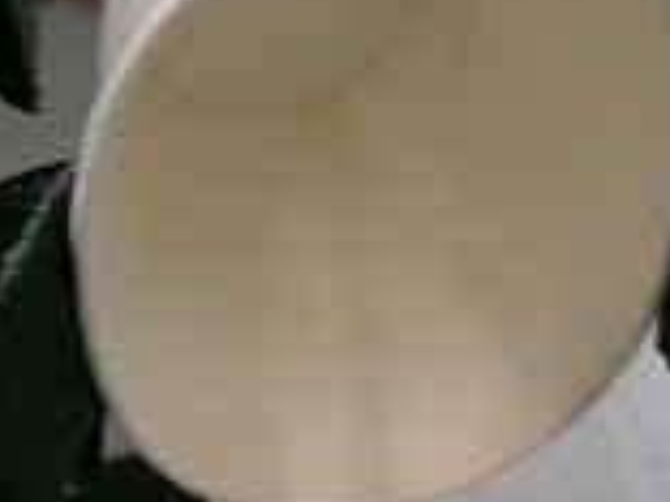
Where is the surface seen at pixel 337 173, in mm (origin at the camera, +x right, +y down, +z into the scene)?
(0, -12, 143)

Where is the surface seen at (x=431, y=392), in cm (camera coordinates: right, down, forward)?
(1.1, 1.6, 10.8)

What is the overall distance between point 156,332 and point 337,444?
0.02 m

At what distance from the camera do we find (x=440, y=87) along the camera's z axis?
0.437ft

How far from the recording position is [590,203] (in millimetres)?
105

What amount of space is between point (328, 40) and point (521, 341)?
57 millimetres

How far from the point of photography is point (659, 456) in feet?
0.72

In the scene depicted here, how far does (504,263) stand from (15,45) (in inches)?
2.87

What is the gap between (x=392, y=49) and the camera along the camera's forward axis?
0.14 meters

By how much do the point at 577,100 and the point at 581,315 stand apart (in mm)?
24

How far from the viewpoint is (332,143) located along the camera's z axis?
0.15 metres

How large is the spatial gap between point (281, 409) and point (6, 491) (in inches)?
1.43

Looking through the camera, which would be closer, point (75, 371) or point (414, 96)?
point (75, 371)

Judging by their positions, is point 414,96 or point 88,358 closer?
point 88,358

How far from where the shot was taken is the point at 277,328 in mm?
114

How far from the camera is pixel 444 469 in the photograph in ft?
0.34

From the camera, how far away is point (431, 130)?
13.4 centimetres

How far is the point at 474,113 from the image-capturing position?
0.409 ft

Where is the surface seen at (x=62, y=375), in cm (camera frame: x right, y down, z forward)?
(-2.5, 1.2, 8.5)

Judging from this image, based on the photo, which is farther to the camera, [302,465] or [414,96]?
[414,96]
